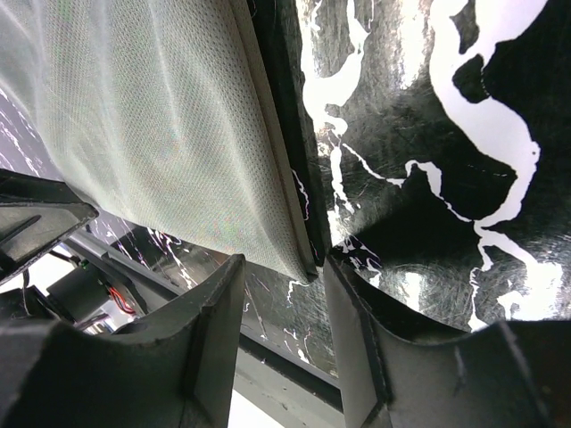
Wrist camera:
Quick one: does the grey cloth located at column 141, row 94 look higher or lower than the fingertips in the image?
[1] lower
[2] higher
2
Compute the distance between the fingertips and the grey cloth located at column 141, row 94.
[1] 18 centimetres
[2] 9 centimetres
2
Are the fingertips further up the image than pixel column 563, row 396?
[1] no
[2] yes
2
